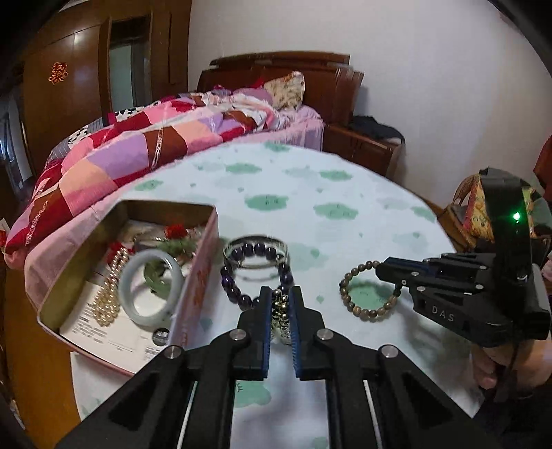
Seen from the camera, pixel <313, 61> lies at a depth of 1264 millimeters.
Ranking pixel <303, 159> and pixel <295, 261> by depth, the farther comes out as pixel <303, 159>.
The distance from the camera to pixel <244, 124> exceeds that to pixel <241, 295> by 817 millimeters.
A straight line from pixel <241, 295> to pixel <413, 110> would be 1712 millimeters long.
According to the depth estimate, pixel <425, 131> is 1150 millimeters from the camera.
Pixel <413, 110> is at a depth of 1119 millimeters.
